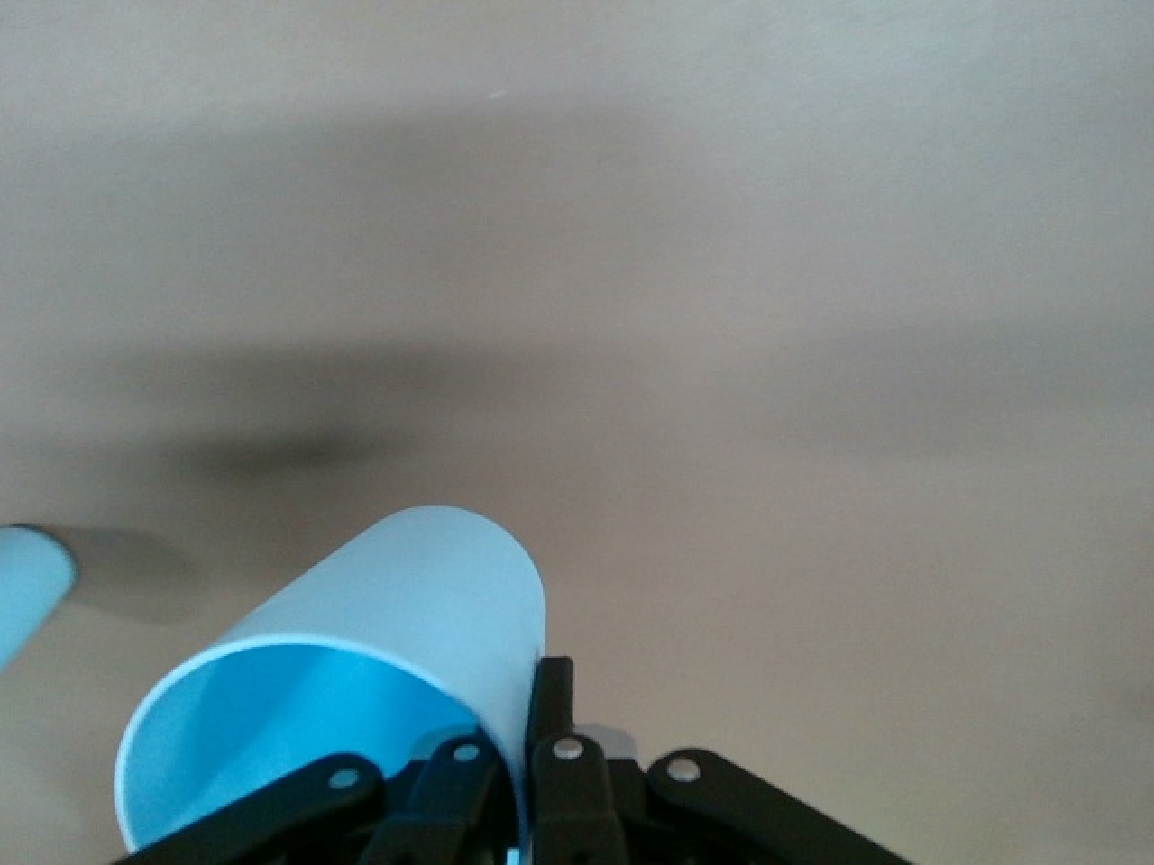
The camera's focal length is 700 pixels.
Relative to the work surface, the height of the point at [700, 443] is 0.0 centimeters.
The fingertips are 22.9 centimeters off the work surface.
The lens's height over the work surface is 34.9 centimeters.
